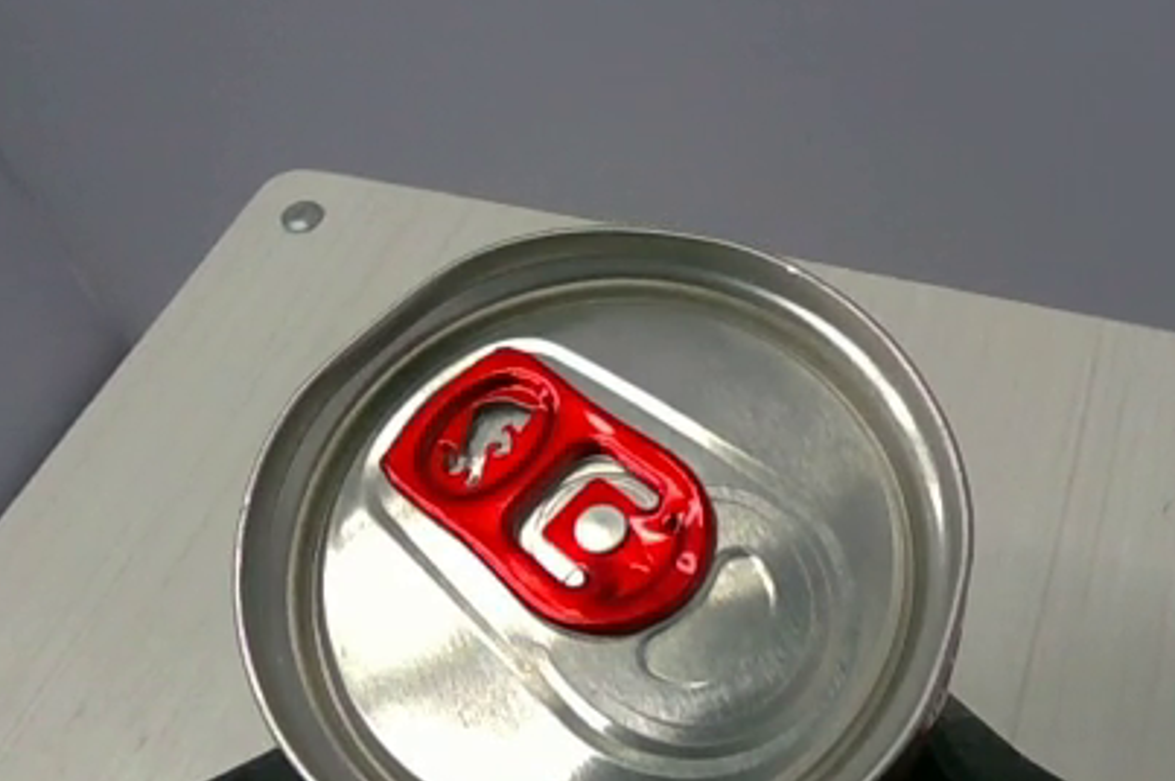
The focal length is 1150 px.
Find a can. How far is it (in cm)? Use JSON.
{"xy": [602, 549], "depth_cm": 9.4}
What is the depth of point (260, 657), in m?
0.092
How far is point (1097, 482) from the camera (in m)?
0.251
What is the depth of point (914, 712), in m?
0.088
